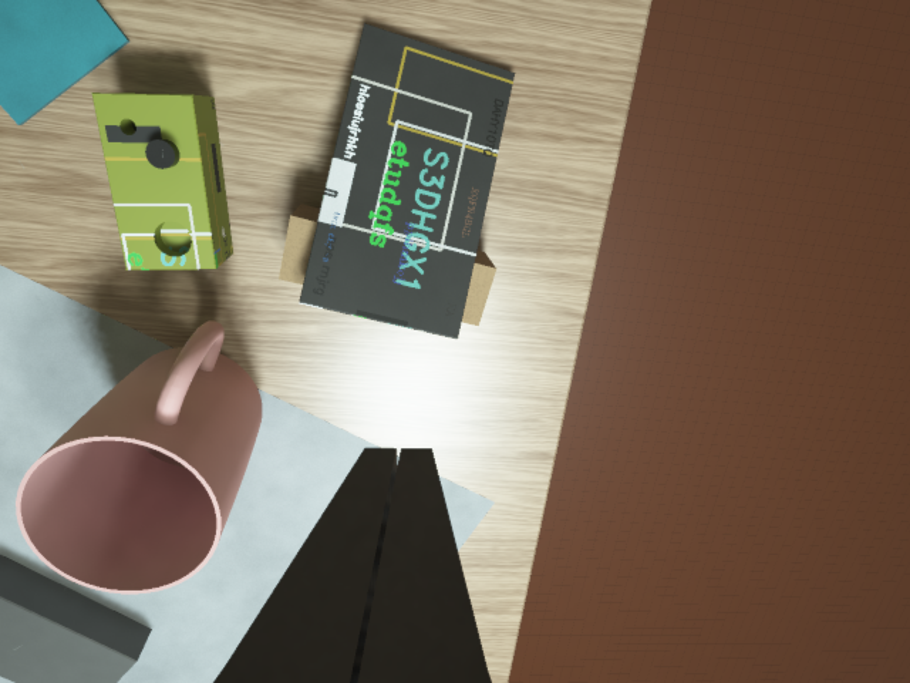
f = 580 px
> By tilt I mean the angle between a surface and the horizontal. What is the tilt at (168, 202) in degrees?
0
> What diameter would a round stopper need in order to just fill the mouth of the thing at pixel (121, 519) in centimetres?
8.0
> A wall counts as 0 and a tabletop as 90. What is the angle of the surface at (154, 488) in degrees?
2
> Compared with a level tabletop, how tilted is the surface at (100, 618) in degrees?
90
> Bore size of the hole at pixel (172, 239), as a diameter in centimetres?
1.7
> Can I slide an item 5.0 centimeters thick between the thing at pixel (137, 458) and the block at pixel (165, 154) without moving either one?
No
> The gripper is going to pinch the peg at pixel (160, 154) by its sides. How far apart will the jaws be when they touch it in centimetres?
1.3
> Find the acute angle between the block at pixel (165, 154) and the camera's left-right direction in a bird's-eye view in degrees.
89
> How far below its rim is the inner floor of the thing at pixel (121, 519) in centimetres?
9.8
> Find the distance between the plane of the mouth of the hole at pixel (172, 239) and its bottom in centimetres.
0.9
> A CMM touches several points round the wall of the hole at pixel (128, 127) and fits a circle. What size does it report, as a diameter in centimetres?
0.7
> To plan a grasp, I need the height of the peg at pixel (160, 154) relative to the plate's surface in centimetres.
0.7
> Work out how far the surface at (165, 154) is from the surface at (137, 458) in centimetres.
18.2
